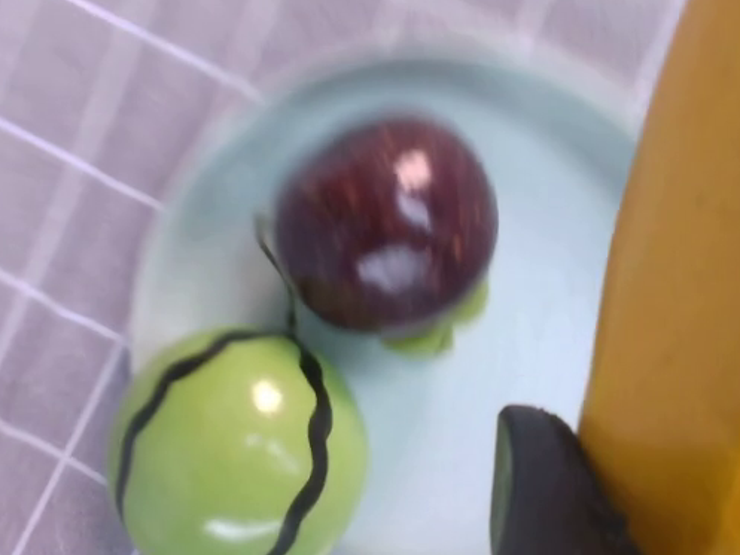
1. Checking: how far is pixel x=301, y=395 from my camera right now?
approximately 26.6 cm
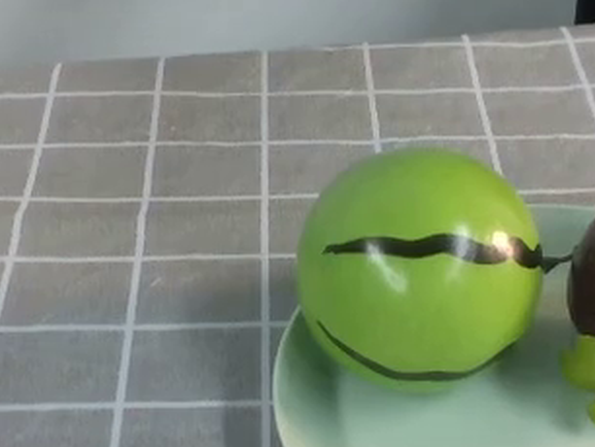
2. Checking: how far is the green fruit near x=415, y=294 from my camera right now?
approximately 35.9 cm
